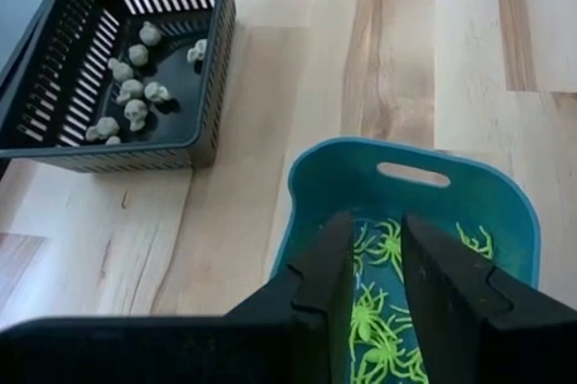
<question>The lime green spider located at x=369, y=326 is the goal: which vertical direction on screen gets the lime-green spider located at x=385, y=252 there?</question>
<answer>Down</answer>
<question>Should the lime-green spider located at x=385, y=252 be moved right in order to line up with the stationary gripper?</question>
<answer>No</answer>
